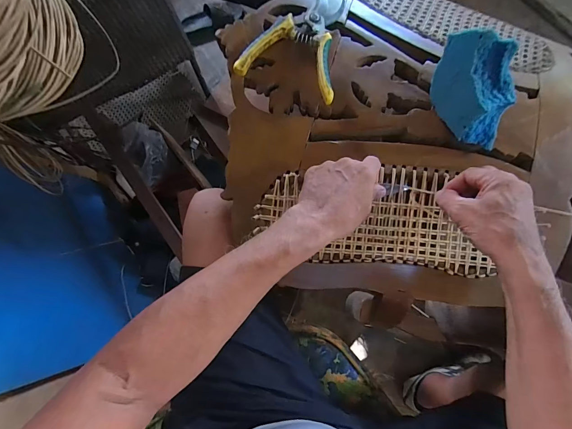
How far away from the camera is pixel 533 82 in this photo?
1.530 feet

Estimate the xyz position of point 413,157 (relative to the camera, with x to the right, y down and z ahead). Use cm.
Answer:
(17.4, -7.8, 43.4)

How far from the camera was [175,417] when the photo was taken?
0.460 metres

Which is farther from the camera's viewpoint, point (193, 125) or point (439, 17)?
point (193, 125)

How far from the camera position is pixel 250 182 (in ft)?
1.459

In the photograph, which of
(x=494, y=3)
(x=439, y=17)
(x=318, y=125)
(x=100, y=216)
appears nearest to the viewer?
(x=318, y=125)

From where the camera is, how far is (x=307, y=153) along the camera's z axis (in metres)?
0.443

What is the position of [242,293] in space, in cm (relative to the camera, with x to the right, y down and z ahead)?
(-4.2, 7.6, 31.0)

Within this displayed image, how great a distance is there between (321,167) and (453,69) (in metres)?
0.220

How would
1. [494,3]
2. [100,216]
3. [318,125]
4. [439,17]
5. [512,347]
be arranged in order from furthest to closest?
[494,3] → [100,216] → [439,17] → [318,125] → [512,347]

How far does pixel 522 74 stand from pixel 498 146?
0.452ft

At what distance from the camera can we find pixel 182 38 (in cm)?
90.8

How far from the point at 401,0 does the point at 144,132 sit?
2.285 feet

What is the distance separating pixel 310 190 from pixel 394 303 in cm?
22.1

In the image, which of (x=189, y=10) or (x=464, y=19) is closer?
(x=464, y=19)

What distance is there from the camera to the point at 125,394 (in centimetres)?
25.8

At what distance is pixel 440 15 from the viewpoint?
1.704ft

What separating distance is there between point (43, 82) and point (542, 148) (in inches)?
28.03

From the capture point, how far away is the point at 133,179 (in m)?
0.784

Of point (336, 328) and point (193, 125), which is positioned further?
point (193, 125)

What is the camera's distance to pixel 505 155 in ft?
1.415

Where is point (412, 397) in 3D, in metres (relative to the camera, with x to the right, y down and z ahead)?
(0.312, 0.451, 0.766)

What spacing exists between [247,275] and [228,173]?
7.20 inches
